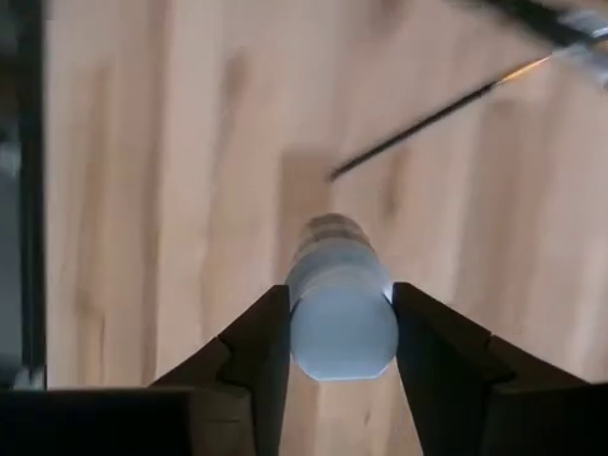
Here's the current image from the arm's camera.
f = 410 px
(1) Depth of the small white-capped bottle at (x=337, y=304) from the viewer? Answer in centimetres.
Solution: approx. 9.1 centimetres
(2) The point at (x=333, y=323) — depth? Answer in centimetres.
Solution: approx. 9.1 centimetres
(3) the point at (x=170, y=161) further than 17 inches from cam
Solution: no
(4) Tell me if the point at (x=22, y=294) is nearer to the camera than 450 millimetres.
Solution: yes
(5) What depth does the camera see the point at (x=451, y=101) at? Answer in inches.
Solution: approx. 11.0 inches
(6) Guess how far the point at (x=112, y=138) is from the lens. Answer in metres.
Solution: approx. 0.309 metres
